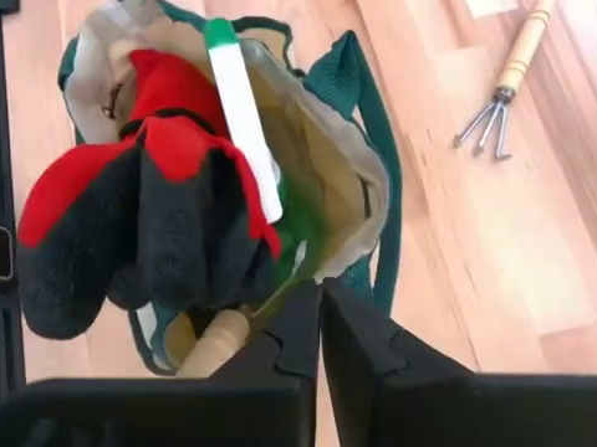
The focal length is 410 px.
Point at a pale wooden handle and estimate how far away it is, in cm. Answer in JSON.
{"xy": [213, 338], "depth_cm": 16.8}
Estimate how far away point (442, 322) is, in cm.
29.6
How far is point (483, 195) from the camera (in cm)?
31.6
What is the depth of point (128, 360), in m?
0.306
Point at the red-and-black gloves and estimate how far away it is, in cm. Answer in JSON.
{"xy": [156, 217], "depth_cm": 10.1}
